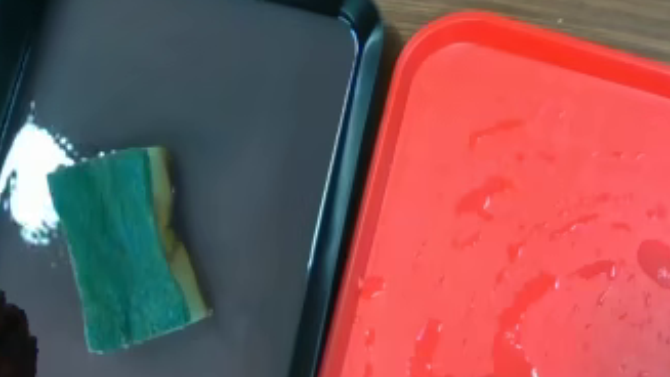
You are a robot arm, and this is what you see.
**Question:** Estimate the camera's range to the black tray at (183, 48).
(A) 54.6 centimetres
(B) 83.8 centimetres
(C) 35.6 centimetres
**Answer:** (C)

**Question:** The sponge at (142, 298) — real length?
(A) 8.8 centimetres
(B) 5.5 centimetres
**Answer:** (A)

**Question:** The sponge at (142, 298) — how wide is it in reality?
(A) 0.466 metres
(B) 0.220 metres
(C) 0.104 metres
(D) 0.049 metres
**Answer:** (D)

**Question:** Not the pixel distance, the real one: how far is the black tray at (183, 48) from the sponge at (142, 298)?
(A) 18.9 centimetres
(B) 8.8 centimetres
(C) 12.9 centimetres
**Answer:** (C)

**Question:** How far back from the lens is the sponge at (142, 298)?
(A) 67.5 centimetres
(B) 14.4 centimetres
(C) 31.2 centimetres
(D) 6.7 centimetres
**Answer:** (C)

